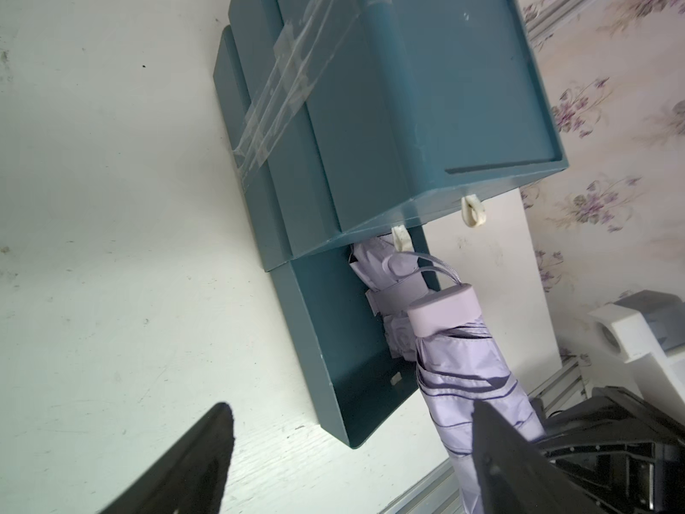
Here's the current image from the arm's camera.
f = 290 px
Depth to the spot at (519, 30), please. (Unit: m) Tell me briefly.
0.230 meters, roughly.
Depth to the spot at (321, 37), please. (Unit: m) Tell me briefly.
0.160 meters, roughly.
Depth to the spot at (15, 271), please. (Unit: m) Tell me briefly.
0.219 meters, roughly.
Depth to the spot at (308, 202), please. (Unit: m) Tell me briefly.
0.203 meters, roughly.
